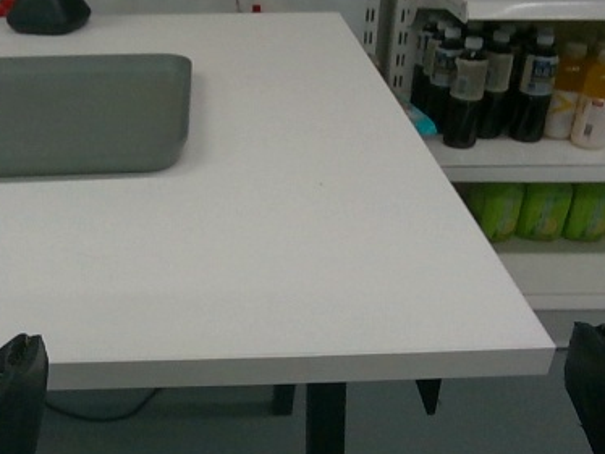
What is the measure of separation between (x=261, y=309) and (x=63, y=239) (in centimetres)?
14.8

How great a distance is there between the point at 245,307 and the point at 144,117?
0.287 meters

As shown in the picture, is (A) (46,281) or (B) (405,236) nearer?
(A) (46,281)

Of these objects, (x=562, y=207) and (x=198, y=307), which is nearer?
(x=198, y=307)

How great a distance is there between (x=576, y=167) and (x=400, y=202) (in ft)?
2.933

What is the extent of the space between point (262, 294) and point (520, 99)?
106.7 centimetres

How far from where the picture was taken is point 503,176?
1.248 metres

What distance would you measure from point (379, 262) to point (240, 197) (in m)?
0.120

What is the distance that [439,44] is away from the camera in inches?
51.41

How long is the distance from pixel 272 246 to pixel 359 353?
109 mm

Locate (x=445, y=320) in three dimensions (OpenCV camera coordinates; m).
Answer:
(0.077, 0.051, 0.366)

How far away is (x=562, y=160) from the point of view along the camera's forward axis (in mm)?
1263

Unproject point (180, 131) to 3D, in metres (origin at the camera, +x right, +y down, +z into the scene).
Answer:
(-0.104, -0.082, 0.546)

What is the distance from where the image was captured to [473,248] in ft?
1.415

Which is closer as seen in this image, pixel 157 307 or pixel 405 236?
pixel 157 307

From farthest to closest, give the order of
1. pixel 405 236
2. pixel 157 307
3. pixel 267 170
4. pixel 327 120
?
pixel 327 120 > pixel 267 170 > pixel 405 236 > pixel 157 307

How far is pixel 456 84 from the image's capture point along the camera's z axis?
1.243 meters

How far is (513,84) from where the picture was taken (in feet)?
4.267

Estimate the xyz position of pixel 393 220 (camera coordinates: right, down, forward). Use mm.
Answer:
(62, -5, 458)

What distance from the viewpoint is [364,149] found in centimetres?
55.4

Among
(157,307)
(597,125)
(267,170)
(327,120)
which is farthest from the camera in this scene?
(597,125)

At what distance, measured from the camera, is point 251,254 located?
41.3cm

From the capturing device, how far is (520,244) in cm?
149.2
